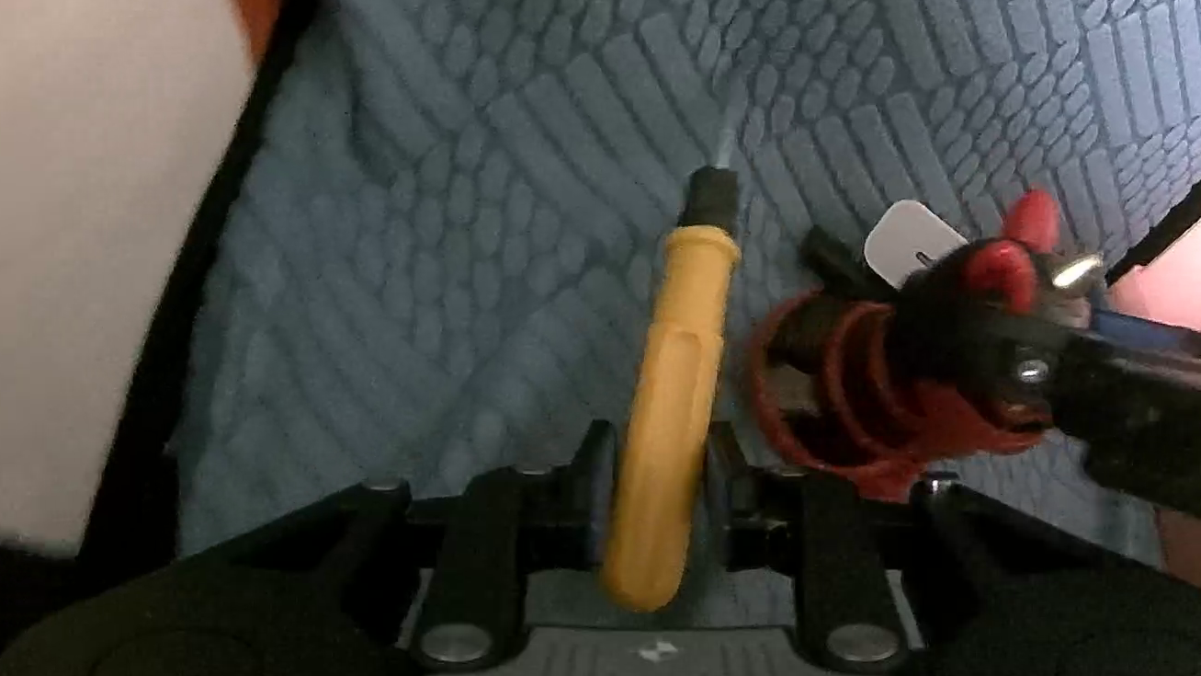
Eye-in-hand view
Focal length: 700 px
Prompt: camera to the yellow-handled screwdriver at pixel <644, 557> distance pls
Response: About 4.8 inches from the camera.

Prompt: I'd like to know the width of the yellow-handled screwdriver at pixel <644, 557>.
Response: Probably around 0.6 inches.

